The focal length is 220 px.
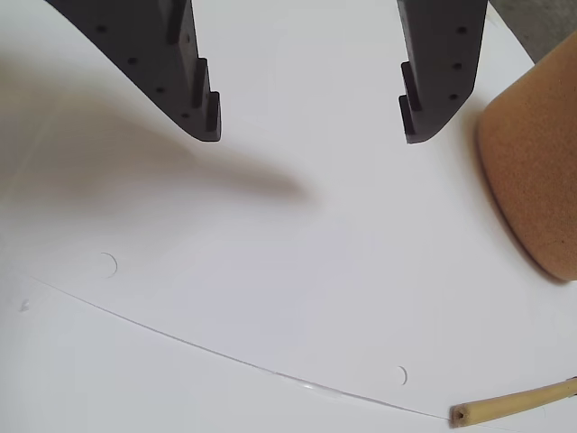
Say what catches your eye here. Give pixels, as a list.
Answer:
- pen [514, 404]

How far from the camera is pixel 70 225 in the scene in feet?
0.286

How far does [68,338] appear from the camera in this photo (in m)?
0.076

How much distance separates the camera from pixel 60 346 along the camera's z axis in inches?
2.94

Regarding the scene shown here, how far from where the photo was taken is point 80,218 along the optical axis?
0.089 meters

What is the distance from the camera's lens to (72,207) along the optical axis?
0.089 m
